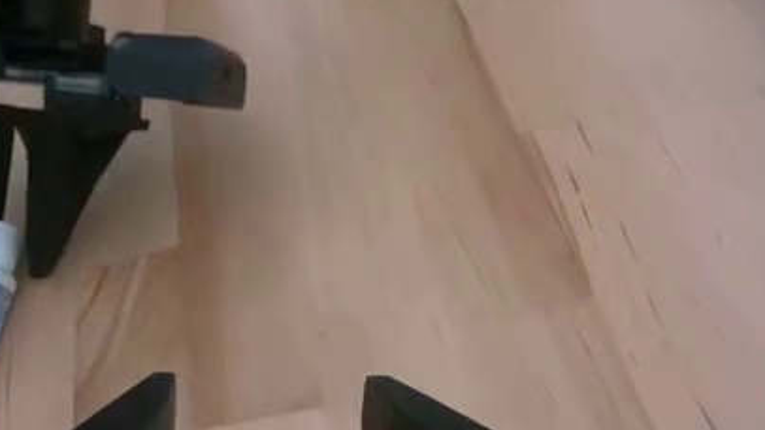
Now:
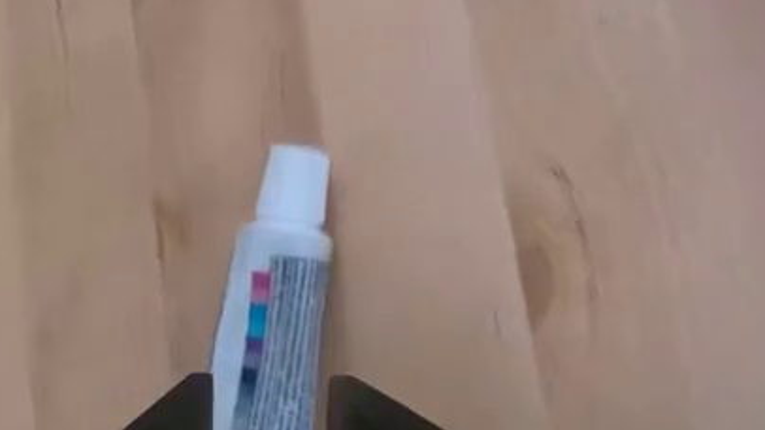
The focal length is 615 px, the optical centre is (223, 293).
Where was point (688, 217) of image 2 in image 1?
out of view
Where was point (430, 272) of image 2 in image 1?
out of view
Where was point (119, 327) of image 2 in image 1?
out of view
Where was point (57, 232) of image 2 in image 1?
out of view
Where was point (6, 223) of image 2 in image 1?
out of view
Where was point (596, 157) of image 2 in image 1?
out of view
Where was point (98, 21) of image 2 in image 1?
out of view
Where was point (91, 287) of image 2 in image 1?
out of view
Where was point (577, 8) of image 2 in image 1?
out of view
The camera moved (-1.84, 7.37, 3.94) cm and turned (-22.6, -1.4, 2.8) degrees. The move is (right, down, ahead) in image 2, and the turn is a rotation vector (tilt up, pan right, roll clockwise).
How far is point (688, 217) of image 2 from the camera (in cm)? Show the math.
Match in image 1: out of view, so can't triangulate
Depth ≈ 13.5 cm
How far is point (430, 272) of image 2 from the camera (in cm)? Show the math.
Match in image 1: out of view, so can't triangulate
Depth ≈ 15.1 cm
